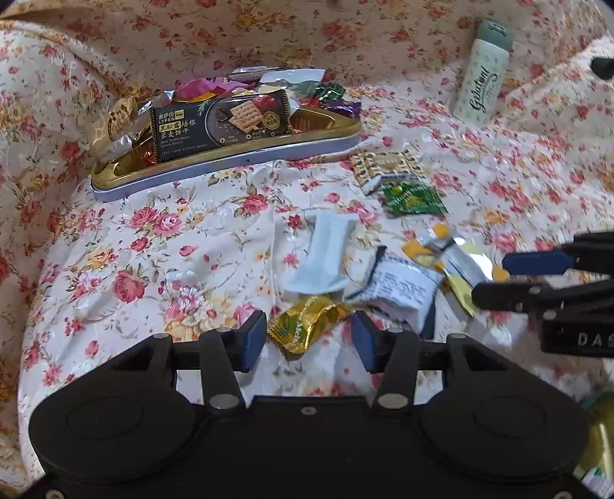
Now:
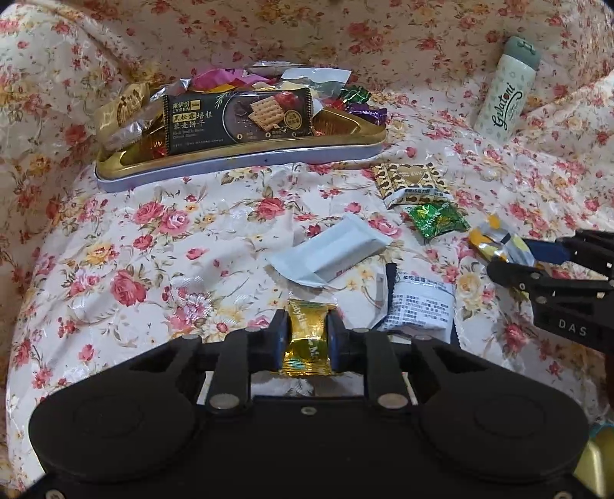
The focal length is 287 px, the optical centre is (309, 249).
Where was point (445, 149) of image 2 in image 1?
[422, 136]
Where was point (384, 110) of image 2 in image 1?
[358, 104]
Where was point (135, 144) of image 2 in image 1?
[126, 155]
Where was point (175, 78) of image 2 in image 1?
[160, 90]
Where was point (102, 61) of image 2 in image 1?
[89, 80]
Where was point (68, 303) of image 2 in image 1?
[74, 304]
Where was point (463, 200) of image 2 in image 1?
[441, 182]
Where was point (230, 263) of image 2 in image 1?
[219, 256]
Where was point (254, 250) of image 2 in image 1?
[240, 243]
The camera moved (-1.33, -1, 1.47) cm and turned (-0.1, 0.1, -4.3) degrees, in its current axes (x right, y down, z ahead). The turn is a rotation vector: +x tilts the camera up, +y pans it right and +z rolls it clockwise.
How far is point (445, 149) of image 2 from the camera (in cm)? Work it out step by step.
Match in image 1: (422, 136)
Lens distortion: too large to triangulate
Depth by eye ≈ 30.3 cm
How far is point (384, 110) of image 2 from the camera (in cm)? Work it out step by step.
Match in image 1: (358, 104)
Lens distortion: too large to triangulate
Depth by eye ≈ 27.7 cm
